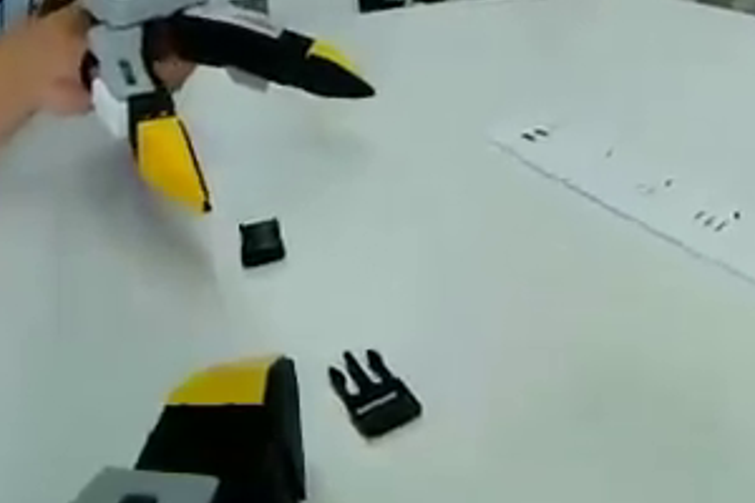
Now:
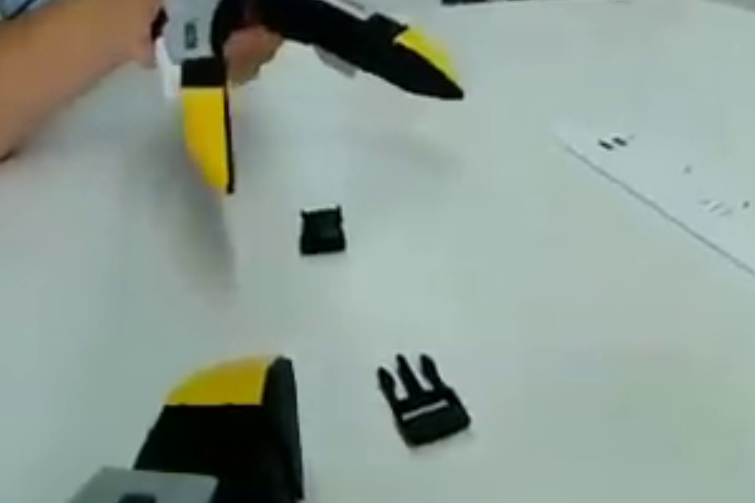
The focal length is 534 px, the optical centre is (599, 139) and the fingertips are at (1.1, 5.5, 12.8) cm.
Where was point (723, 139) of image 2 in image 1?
[647, 125]
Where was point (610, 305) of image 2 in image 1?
[547, 289]
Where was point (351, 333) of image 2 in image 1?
[299, 337]
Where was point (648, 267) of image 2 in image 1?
[580, 250]
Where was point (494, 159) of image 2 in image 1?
[423, 160]
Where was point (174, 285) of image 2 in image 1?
[126, 309]
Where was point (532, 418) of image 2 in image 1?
[489, 410]
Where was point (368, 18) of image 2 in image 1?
[279, 36]
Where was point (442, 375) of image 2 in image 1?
[389, 367]
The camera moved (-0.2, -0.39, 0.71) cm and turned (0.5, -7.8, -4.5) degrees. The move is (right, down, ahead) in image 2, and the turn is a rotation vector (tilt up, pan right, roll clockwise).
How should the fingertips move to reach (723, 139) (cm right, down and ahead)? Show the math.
In image 1: (647, 125)
Lens distortion: small
With the camera's turn undone = (647, 125) rotated by (-0.5, 7.8, 4.5) degrees = (722, 136)
Parallax in y = 136 − 139 = -3 px, too small to triangulate
Depth by eye ≈ 34.0 cm
Right of the camera = (x − centre x) × depth ÷ focal length = (723 − 599) × 34.0 ÷ 534 = 7.9 cm
Down from the camera = (y − centre y) × depth ÷ focal length = (139 − 139) × 34.0 ÷ 534 = 0.0 cm
From the fingertips = (right, down, depth) − fingertips = (7.9, 0.0, 34.0) − (1.1, 5.5, 12.8) = (6.8, -5.5, 21.2) cm
Would closing now pinch that exact spot? no
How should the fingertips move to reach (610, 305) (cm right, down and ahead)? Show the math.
In image 1: (547, 289)
Lens distortion: too large to triangulate
Depth by eye ≈ 19.1 cm
Right of the camera ≈ 0.4 cm
Down from the camera ≈ 6.2 cm
From the fingertips = (right, down, depth) − fingertips = (0.4, 6.2, 19.1) − (1.1, 5.5, 12.8) = (-0.7, 0.7, 6.3) cm
Would closing now pinch that exact spot? no
